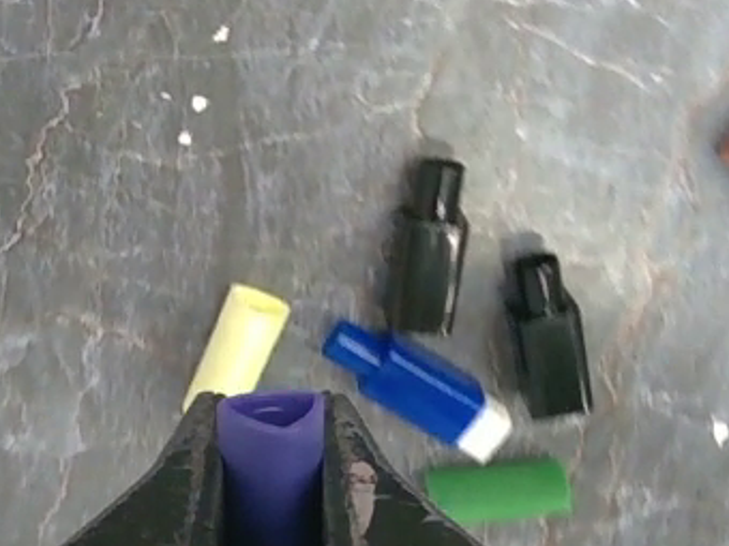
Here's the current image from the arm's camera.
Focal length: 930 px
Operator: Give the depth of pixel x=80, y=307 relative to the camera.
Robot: Maybe 188 millimeters.
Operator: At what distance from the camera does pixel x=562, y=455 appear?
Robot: Maybe 208 millimeters.
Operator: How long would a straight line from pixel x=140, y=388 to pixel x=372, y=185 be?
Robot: approx 66 millimeters
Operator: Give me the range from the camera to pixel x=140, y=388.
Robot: It's about 196 millimeters away.
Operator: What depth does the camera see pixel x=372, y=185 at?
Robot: It's about 184 millimeters away.
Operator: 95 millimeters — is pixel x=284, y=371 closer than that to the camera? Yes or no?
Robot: No
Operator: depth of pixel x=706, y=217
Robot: Approximately 191 millimeters.
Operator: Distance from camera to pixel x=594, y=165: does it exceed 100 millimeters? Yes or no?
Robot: Yes
